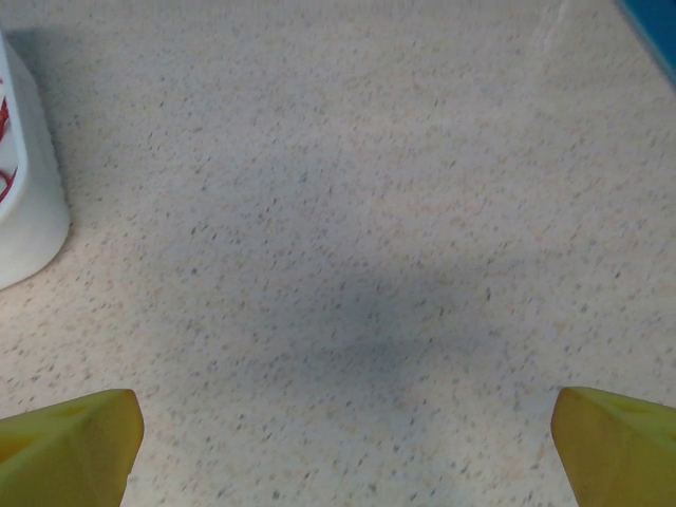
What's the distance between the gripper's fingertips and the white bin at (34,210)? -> 244 millimeters.
